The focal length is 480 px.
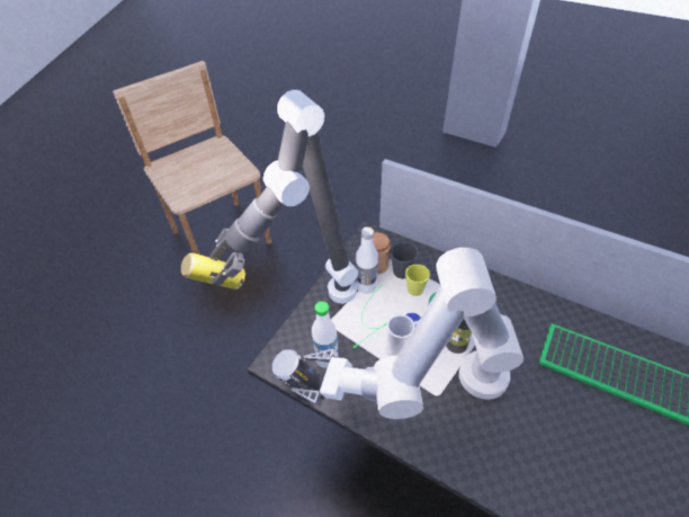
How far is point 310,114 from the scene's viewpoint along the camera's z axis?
2.944 ft

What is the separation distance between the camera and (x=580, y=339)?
1.28 meters

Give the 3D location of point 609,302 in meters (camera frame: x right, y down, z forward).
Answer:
(0.810, 0.134, 1.504)

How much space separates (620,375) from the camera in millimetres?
1216

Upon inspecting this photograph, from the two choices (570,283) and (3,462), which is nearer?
(570,283)

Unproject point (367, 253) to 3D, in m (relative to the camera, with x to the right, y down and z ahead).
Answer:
(0.062, -0.012, 1.301)

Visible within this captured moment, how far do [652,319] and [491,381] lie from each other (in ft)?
2.09

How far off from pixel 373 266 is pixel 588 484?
0.70m

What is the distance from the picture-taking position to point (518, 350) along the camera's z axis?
106.2 cm

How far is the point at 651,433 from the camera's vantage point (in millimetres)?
1138

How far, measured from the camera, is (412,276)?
1414 mm

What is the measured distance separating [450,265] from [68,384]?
1.87 metres

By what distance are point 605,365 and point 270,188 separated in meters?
0.94

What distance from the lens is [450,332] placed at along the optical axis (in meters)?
0.94

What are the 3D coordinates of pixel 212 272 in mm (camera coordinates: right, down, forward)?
(-285, 29, 1030)

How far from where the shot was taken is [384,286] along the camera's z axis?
56.51 inches

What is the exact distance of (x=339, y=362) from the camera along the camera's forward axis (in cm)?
110.6

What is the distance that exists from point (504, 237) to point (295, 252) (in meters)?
1.25

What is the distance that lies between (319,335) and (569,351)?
649 mm
